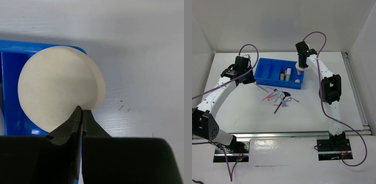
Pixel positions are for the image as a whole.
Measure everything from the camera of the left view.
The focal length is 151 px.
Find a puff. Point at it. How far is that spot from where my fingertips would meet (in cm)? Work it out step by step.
Where the fingertips would meet: at (83, 110), depth ≈ 14.9 cm
Puff: at (59, 88), depth ≈ 13.7 cm
Forward = object depth - fingertip depth = 13.7 - 14.9 = -1.2 cm
Right of the fingertips ≈ -2.1 cm
Down from the fingertips ≈ -2.1 cm
Distance = sqrt(forward^2 + right^2 + down^2) = sqrt((-1.2)^2 + (-2.1)^2 + (-2.1)^2) = 3.2 cm
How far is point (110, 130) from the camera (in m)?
0.265
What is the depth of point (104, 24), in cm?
22.0
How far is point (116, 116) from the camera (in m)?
0.259
